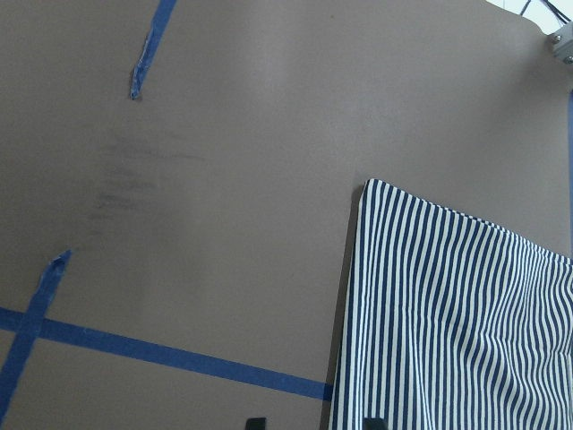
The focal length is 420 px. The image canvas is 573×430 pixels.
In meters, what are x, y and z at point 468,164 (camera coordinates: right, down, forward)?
(0.156, -0.046, 0.357)

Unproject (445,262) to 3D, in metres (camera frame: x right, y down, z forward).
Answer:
(0.121, 0.035, 0.317)

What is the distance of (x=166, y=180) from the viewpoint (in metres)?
0.26

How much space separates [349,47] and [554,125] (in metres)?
0.23

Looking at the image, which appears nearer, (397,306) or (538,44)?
(397,306)

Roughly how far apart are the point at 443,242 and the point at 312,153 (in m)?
0.12

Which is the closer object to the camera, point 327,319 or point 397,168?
point 327,319

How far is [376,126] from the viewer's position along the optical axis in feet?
1.09

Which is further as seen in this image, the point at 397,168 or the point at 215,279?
the point at 397,168

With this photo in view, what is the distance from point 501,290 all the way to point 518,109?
0.601ft

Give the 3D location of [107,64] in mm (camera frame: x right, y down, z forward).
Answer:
(-115, -99, 267)

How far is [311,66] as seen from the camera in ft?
1.07

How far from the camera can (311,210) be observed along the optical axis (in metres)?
0.29

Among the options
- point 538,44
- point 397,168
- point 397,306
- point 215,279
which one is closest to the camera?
point 215,279

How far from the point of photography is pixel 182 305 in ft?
0.81

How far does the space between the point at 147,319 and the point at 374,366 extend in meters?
0.15

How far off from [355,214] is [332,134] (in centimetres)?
6.4

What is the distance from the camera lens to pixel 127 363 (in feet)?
0.75

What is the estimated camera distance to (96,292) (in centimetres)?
23.2

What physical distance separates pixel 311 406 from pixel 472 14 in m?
0.39

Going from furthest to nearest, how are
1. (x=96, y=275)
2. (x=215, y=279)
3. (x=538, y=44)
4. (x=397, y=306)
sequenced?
(x=538, y=44) > (x=397, y=306) > (x=215, y=279) > (x=96, y=275)

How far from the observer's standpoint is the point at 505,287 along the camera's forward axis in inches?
13.11

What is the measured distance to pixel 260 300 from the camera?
0.864 feet
